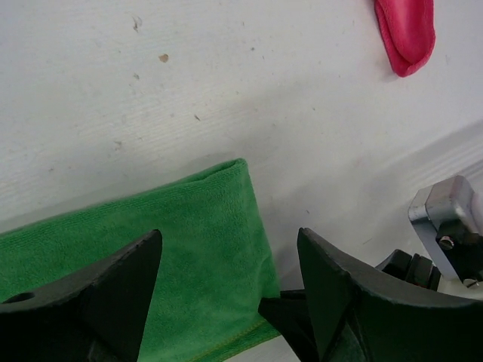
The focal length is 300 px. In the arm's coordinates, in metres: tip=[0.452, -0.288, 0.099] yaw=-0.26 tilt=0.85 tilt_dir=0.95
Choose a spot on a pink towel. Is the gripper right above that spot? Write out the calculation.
Pink towel: at (406, 22)
Going straight down, the gripper lands at: (198, 211)
Error right in the picture ≈ 0.199 m
Error up in the picture ≈ 0.169 m
Picture right, in the arm's axes = (cos(yaw), sin(yaw)) = (cos(-0.26), sin(-0.26)) = (0.966, -0.257)
Picture up, in the arm's axes = (-sin(yaw), cos(yaw)) = (0.257, 0.966)
Move = error right · picture right + error up · picture up = 0.199 · (0.966, -0.257) + 0.169 · (0.257, 0.966) = (0.236, 0.112) m
Target = tip + move = (0.452, -0.288) + (0.236, 0.112) = (0.688, -0.176) m
Distance to move = √(0.236² + 0.112²) = 0.261 m
Lined up (within 0.02 m)? 0.261 ≥ 0.02, so no
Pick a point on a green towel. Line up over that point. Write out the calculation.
Green towel: at (216, 271)
Going straight down, the gripper lands at: (198, 211)
Error right in the picture ≈ 0.015 m
Error up in the picture ≈ -0.047 m
Picture right, in the arm's axes = (cos(yaw), sin(yaw)) = (cos(-0.26), sin(-0.26)) = (0.966, -0.257)
Picture up, in the arm's axes = (-sin(yaw), cos(yaw)) = (0.257, 0.966)
Move = error right · picture right + error up · picture up = 0.015 · (0.966, -0.257) + (-0.047) · (0.257, 0.966) = (0.002, -0.049) m
Target = tip + move = (0.452, -0.288) + (0.002, -0.049) = (0.454, -0.337) m
Distance to move = √(0.002² + (-0.049)²) = 0.049 m
Already lined up (within 0.02 m)? 0.049 ≥ 0.02, so no
